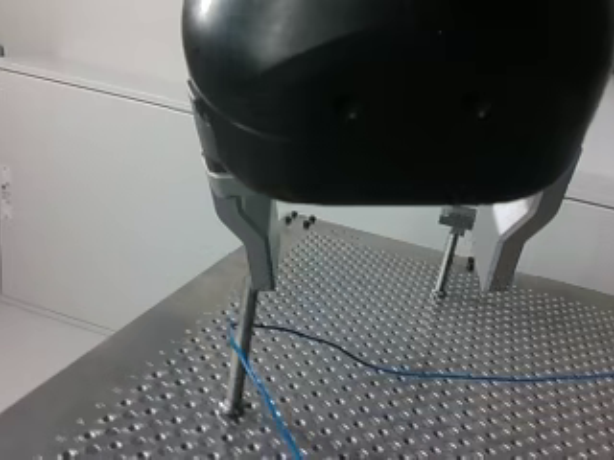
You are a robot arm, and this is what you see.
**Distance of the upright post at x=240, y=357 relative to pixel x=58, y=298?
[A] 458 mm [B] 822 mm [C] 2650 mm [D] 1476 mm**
[D] 1476 mm

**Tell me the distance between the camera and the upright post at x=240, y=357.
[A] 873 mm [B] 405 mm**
[B] 405 mm

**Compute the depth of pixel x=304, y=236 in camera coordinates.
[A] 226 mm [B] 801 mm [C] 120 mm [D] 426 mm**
[B] 801 mm

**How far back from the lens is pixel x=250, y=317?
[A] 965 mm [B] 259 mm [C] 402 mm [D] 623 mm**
[C] 402 mm

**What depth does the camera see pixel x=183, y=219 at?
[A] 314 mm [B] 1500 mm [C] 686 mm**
[B] 1500 mm

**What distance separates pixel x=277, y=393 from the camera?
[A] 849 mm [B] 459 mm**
[B] 459 mm

